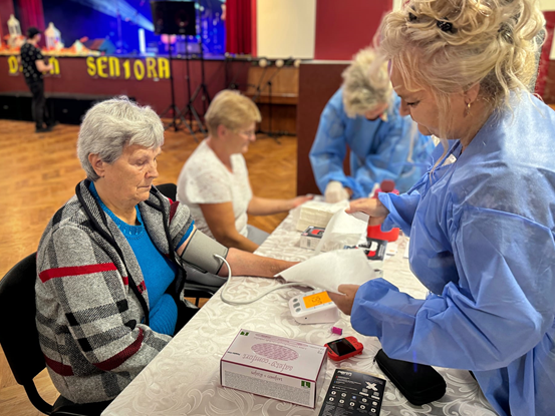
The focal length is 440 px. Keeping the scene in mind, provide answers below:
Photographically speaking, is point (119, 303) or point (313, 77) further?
point (313, 77)

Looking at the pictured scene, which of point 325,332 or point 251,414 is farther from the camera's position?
point 325,332

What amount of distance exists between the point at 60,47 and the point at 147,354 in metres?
10.1

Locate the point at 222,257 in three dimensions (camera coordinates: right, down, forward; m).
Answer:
(-0.18, 0.16, 1.42)

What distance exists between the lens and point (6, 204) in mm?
4067

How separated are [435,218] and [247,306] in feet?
1.97

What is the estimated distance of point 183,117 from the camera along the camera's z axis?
25.4ft

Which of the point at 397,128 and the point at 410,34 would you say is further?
the point at 397,128

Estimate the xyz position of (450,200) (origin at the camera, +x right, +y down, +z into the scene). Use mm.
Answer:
(287, -12, 731)

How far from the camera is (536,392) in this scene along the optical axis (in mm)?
774

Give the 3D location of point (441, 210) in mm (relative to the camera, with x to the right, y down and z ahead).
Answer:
(284, 3, 764)

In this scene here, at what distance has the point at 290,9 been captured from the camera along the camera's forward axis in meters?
7.39

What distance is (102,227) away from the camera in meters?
1.13

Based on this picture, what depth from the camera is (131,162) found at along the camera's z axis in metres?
1.20

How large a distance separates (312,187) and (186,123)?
4182 millimetres

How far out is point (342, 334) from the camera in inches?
42.7

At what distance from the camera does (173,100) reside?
24.6ft

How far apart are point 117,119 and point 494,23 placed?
91 cm

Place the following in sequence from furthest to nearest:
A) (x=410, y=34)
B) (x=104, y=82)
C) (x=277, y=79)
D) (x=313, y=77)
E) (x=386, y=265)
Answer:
(x=104, y=82) → (x=277, y=79) → (x=313, y=77) → (x=386, y=265) → (x=410, y=34)

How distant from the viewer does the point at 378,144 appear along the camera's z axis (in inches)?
102

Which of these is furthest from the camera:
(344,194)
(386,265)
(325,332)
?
(344,194)

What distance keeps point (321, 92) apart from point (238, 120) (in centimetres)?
159

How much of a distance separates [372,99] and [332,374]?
5.60 ft
